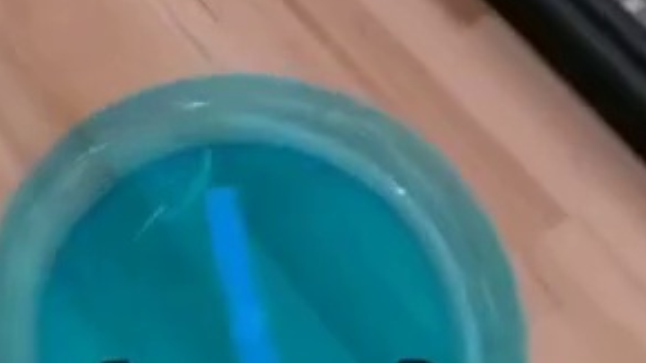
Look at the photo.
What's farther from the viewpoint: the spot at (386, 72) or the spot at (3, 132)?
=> the spot at (386, 72)
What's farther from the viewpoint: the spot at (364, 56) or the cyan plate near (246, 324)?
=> the spot at (364, 56)
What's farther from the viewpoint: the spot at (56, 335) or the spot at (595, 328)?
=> the spot at (595, 328)
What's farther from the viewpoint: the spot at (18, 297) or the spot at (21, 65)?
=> the spot at (21, 65)
